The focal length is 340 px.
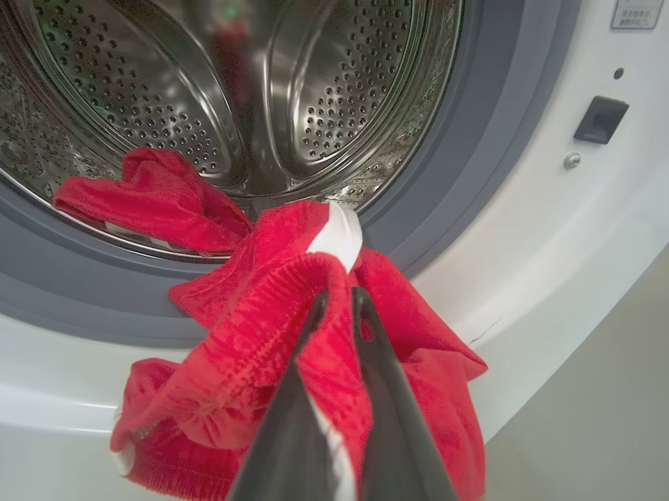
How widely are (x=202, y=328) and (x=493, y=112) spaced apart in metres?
0.21

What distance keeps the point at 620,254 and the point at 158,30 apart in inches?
20.77

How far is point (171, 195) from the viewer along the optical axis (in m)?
0.25

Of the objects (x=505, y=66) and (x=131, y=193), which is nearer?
(x=505, y=66)

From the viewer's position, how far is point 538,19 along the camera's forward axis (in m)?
0.14

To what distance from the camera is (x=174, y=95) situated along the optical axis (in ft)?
1.51

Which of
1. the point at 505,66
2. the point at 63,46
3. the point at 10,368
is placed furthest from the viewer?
the point at 63,46

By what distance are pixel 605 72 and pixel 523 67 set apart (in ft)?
0.16

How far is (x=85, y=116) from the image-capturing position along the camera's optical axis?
459mm

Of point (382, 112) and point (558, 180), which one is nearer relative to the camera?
point (558, 180)

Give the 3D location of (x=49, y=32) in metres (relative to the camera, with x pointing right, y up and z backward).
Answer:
(-0.345, 0.265, -0.410)

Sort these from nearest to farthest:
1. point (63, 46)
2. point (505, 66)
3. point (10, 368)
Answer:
point (505, 66), point (10, 368), point (63, 46)

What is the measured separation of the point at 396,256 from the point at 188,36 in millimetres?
405

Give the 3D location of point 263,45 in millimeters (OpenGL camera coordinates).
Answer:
(-89, 258, -439)

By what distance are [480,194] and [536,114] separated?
47mm

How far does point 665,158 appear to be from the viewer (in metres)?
0.18

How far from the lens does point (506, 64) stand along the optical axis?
160 mm

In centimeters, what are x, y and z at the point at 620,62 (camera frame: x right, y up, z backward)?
(14.0, 9.3, -16.3)

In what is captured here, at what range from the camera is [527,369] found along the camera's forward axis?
0.30 metres

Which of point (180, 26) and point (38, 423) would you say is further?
point (180, 26)

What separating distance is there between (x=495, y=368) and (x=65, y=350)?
0.32m

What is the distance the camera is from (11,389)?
0.21 m

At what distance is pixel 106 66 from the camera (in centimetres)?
43.6
